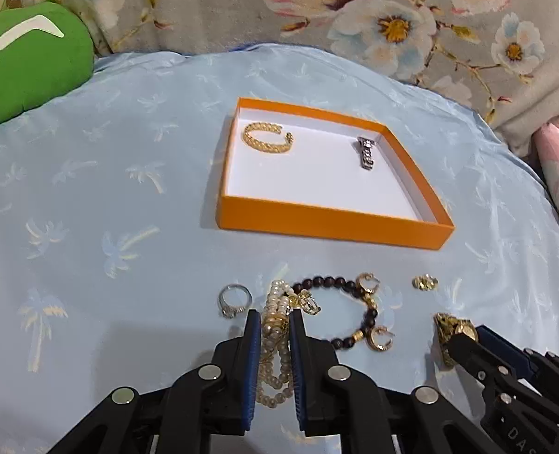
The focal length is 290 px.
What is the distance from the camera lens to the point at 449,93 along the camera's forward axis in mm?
547

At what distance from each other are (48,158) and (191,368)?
281 mm

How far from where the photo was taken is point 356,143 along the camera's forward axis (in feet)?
1.210

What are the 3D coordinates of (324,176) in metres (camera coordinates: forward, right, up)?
(0.295, 0.047, 0.053)

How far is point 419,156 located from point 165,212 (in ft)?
1.194

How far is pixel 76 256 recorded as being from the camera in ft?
0.554

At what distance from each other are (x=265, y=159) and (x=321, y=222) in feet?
0.377

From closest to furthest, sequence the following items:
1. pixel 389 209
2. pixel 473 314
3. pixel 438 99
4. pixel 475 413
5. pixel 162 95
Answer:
pixel 475 413 → pixel 473 314 → pixel 389 209 → pixel 162 95 → pixel 438 99

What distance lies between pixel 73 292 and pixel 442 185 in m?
0.427

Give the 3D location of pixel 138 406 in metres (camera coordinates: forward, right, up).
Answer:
(0.058, -0.037, -0.047)

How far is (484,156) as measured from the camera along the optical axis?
48.6 cm

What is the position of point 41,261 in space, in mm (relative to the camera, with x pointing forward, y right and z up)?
(156, -175, -23)

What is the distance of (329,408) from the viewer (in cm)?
6.4

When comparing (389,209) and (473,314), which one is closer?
(473,314)

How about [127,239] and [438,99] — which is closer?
[127,239]

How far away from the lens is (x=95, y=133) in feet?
0.931

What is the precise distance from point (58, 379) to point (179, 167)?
211 mm

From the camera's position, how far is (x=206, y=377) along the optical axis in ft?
0.228

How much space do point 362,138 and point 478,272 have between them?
0.712 feet

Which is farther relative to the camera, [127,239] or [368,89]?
[368,89]

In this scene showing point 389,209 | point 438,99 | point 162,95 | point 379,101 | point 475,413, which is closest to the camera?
point 475,413

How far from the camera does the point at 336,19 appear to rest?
0.442 meters

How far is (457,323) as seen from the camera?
6.76 inches
